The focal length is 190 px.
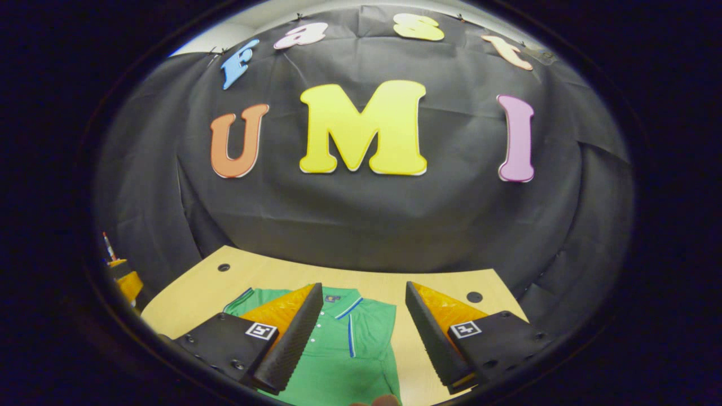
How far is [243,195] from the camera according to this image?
21.31 inches

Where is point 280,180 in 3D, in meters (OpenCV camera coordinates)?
(-0.251, -0.097, 0.514)

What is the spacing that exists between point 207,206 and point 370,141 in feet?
2.407

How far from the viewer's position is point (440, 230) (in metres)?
0.485

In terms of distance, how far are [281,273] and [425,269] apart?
1.596 feet

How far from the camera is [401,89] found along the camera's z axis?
1.258 feet

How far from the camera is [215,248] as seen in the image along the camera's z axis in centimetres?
62.0

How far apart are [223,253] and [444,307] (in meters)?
0.858

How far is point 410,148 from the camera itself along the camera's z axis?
16.97 inches

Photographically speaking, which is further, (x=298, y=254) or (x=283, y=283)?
(x=298, y=254)

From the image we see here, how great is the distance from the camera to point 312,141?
46.9 cm

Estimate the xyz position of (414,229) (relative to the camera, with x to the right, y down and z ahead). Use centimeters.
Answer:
(15.2, 6.9, 49.6)

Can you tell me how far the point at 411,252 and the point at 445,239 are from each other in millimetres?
114

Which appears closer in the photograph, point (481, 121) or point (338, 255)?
point (481, 121)

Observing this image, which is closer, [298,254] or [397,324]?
[397,324]

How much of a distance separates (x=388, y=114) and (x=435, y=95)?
0.154 metres

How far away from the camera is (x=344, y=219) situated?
0.520 metres

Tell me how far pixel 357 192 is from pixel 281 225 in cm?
29.3

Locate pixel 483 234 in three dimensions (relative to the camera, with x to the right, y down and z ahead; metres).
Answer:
(0.379, 0.096, 0.466)

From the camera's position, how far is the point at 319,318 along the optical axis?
0.361 m

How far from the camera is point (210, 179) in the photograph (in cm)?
53.9
